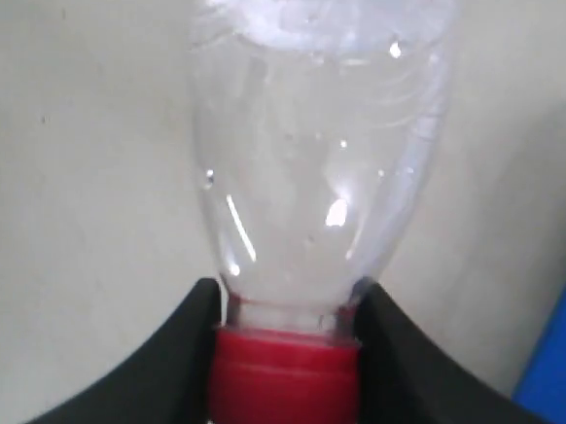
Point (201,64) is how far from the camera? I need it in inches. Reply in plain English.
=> Along the camera's viewing axis, point (201,64) is 8.3 in out.
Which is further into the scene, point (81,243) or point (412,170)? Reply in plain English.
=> Of point (81,243) and point (412,170), the one farther from the camera is point (81,243).
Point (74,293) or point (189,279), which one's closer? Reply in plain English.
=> Between point (189,279) and point (74,293), the lens is nearest to point (189,279).
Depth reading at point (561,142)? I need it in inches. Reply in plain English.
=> Judging by eye, point (561,142) is 5.4 in from the camera.
